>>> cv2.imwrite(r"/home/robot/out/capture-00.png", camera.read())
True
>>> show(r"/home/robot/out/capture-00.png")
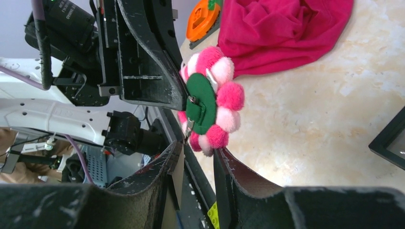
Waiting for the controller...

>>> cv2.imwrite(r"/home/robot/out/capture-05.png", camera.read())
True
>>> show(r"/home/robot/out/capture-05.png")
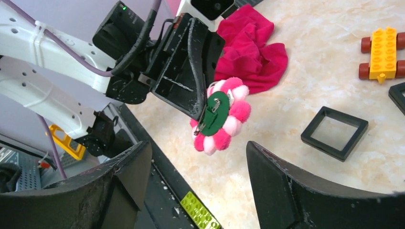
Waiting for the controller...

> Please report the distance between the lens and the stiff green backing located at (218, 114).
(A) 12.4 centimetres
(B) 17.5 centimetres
(B)
